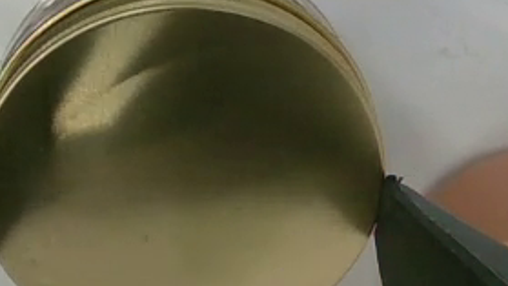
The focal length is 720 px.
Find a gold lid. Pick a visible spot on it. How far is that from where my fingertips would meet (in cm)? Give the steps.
Where the fingertips would meet: at (184, 205), depth ≈ 14.9 cm
Gold lid: at (179, 155), depth ≈ 13.9 cm
Forward = object depth − fingertip depth = 13.9 − 14.9 = -1.0 cm
Right of the fingertips ≈ -0.1 cm
Down from the fingertips ≈ -1.1 cm
Distance = √(forward² + right² + down²) = √((-1.0)² + (-0.1)² + (-1.1)²) = 1.5 cm
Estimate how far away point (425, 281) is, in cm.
12.0
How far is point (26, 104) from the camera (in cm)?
13.2
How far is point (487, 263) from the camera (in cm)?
10.0
